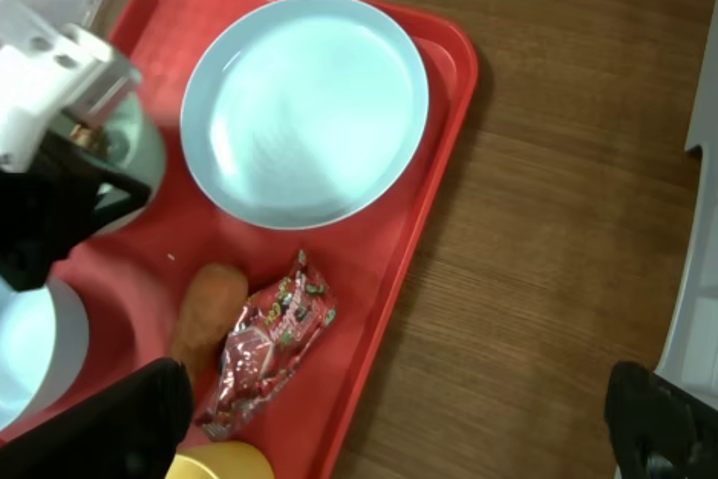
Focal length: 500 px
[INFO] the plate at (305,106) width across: 18.5 cm
